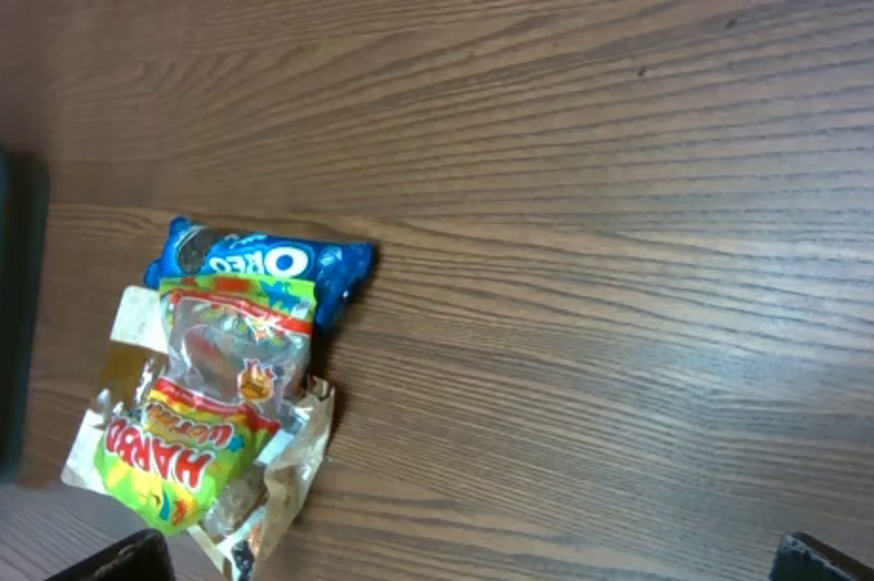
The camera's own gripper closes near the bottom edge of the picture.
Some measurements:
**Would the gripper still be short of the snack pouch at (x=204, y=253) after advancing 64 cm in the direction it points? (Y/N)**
N.

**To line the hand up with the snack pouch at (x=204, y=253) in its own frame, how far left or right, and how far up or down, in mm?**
Left: 184 mm, down: 51 mm.

